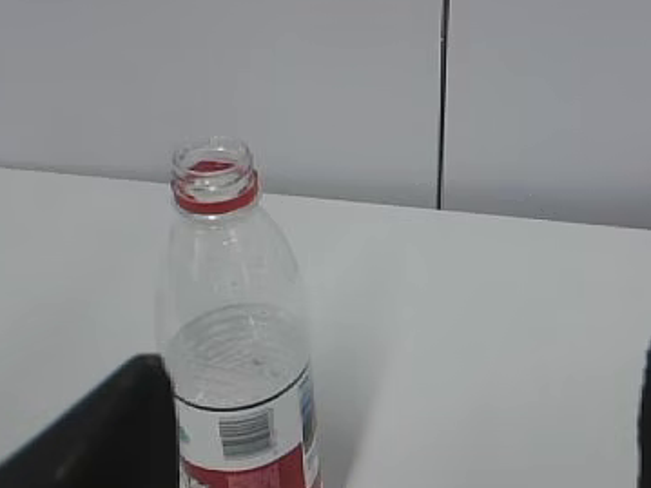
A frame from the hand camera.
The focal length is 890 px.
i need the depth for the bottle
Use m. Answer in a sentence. In camera coordinates, the bottle has a depth of 0.361 m.
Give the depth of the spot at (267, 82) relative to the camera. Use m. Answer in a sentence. Judging by eye, the spot at (267, 82) is 0.690 m from the camera.
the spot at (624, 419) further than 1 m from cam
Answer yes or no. no
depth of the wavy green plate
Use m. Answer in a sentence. I can't tell, because I don't see any wavy green plate.
